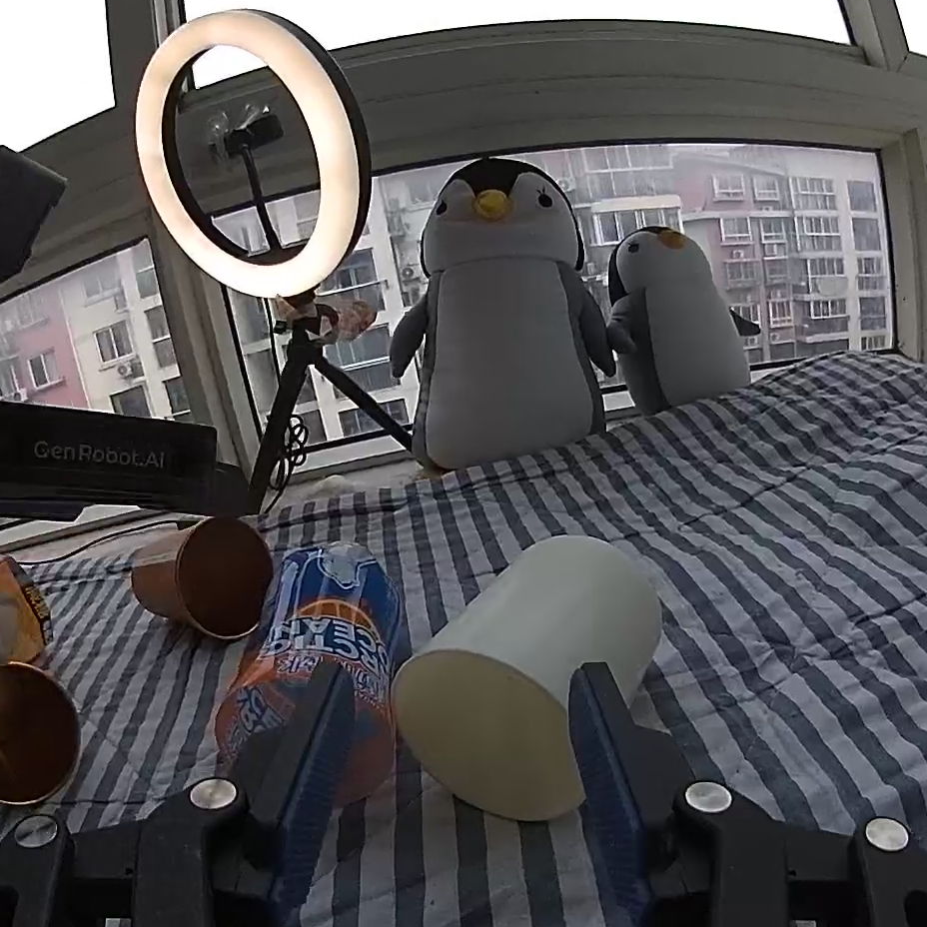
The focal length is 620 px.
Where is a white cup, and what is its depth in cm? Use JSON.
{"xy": [516, 685], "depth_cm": 16.9}
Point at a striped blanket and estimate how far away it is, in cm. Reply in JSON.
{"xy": [906, 625], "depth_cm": 22.3}
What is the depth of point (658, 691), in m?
0.237
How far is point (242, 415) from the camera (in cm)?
61.6
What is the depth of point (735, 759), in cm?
19.1
